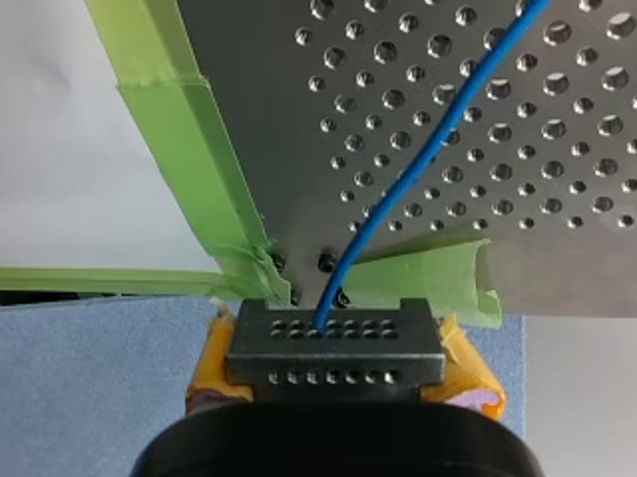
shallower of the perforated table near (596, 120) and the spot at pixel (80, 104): the perforated table near (596, 120)
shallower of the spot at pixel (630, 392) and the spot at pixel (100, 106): the spot at pixel (100, 106)
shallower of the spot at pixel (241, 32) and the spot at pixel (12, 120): the spot at pixel (241, 32)
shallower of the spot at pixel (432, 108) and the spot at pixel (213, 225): the spot at pixel (432, 108)
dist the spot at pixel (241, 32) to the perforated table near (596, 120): 14 cm
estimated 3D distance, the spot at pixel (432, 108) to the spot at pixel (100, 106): 15 cm
